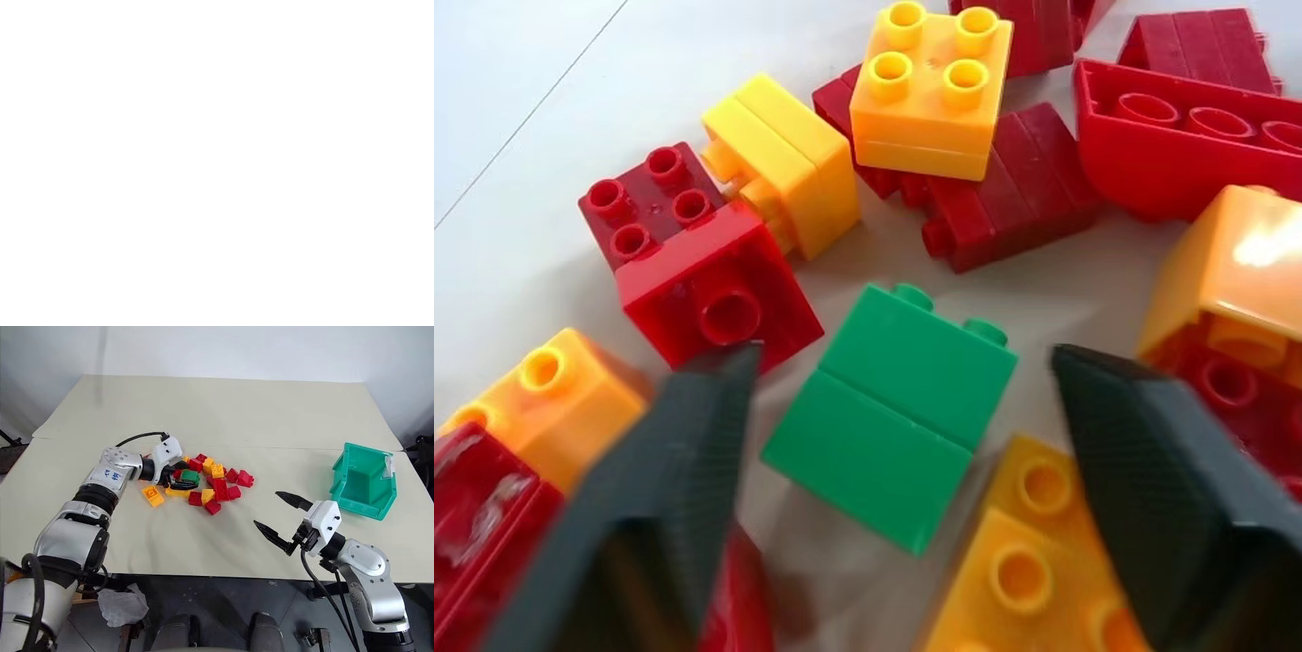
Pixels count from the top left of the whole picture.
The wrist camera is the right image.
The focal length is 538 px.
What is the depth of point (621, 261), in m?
0.11
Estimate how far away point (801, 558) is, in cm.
9.9
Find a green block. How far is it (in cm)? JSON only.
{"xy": [893, 396], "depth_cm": 9.3}
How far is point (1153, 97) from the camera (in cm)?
11.0
